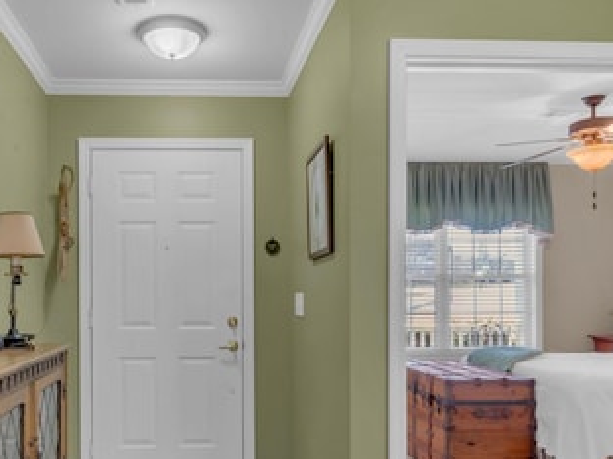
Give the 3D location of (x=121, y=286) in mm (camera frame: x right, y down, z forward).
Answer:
(-1089, 335, 3795)

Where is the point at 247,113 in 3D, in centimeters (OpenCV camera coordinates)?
(-36, -68, 401)

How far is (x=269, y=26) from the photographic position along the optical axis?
3.20m

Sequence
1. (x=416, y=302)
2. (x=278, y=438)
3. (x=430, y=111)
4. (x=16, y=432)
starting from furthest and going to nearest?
(x=416, y=302) > (x=430, y=111) > (x=278, y=438) > (x=16, y=432)

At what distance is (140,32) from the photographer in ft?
10.3

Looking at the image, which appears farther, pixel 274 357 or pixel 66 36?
pixel 274 357

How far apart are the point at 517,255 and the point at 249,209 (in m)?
3.75

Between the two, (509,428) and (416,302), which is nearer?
(509,428)

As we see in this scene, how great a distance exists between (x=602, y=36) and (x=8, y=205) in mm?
2508

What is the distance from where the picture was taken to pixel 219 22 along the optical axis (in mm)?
3128

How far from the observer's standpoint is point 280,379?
3.90 metres

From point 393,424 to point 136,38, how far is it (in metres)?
2.15

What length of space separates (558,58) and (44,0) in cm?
206

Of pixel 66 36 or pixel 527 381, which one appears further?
pixel 527 381

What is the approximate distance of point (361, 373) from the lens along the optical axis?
2413mm

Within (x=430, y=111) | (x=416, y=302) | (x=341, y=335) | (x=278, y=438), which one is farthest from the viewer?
(x=416, y=302)

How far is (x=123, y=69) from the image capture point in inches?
144

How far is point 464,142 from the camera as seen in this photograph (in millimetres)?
5883

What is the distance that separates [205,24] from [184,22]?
111mm

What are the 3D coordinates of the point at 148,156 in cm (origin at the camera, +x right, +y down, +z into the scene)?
(-93, -43, 389)

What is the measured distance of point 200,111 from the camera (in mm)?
3964

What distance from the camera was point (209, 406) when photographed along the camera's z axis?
12.5ft

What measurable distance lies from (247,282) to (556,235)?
403cm
